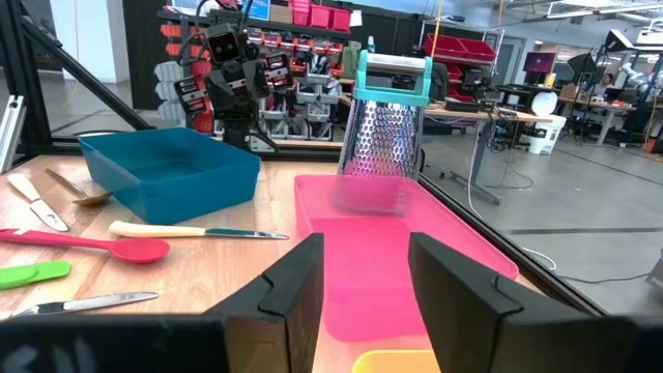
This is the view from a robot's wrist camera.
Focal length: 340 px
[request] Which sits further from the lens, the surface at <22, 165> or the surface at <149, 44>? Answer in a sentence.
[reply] The surface at <149, 44> sits farther back.
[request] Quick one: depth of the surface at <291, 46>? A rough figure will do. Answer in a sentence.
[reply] That's 2.0 m.
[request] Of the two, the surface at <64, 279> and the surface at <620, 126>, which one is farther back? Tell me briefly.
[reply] The surface at <620, 126>, by depth.
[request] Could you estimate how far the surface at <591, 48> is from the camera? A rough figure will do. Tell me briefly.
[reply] Around 4.7 m.
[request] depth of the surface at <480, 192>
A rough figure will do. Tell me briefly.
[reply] 2.9 m from the camera.
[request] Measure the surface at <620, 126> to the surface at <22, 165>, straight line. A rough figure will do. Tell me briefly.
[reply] Approximately 6.5 m.
